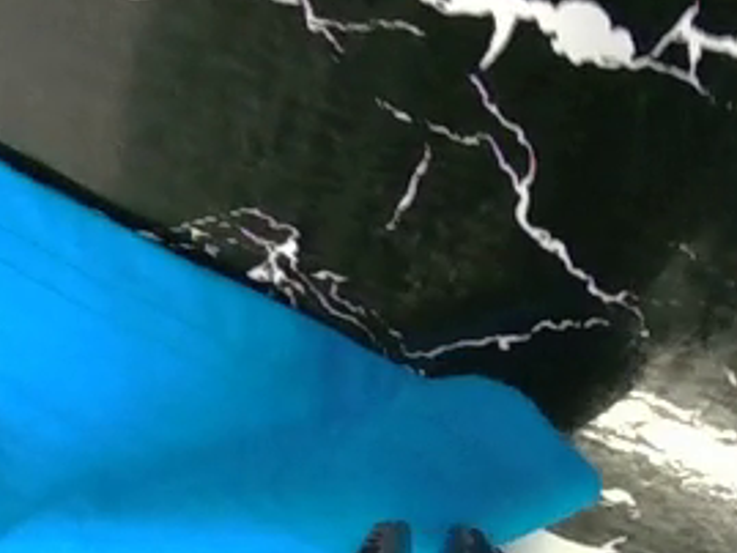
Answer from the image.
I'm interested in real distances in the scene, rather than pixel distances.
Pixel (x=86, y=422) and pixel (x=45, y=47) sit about 2.8 in from each other.
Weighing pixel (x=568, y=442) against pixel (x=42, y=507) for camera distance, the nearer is pixel (x=568, y=442).
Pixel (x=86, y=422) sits 8.6 in from the camera.
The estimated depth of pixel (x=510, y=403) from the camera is 7.2 in.
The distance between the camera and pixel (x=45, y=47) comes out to 7.8 in.
